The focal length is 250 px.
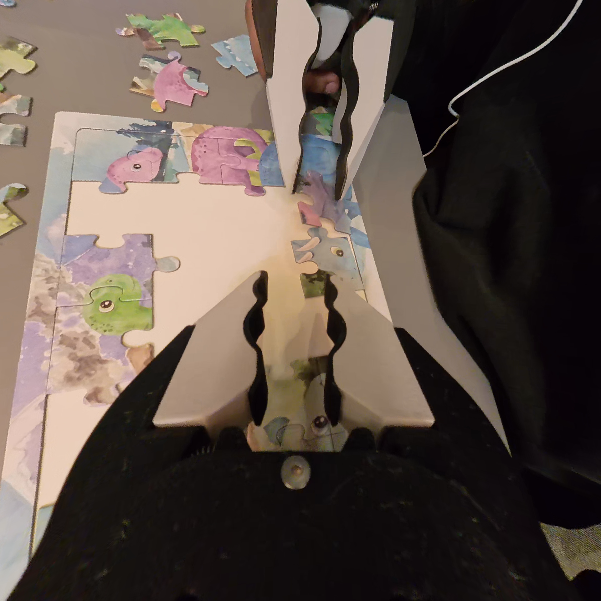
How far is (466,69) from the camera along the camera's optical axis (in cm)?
25.3

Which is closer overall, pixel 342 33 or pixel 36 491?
pixel 36 491

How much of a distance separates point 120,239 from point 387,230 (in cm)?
19.7

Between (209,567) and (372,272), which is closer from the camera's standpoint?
(209,567)

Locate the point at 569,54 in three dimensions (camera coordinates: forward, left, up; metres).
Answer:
(0.161, -0.172, 0.157)

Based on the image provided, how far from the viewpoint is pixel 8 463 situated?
11.4cm

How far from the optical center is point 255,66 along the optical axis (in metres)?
0.243

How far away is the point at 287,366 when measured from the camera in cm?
15.7

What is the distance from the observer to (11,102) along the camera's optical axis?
172 millimetres

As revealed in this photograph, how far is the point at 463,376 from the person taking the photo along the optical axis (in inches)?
7.27

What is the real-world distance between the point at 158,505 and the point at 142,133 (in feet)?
0.770

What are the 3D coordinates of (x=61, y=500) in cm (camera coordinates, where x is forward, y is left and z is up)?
(4.9, 4.7, -3.9)

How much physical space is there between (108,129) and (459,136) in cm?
27.7

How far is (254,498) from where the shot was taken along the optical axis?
1.83 inches

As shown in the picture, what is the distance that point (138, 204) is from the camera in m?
0.169

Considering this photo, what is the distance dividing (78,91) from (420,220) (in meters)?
0.286

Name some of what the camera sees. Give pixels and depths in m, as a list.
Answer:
- grey table (81, 81): 0.191 m
- dark garment (504, 227): 0.188 m
- puzzle tray (208, 224): 0.177 m

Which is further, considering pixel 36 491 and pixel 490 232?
pixel 490 232
